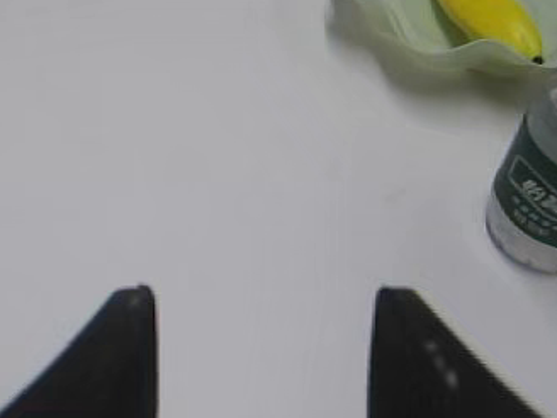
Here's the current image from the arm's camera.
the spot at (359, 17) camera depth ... 538 millimeters
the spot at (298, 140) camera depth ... 466 millimeters
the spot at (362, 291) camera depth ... 406 millimeters
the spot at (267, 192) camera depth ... 441 millimeters
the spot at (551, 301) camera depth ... 411 millimeters
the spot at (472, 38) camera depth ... 493 millimeters
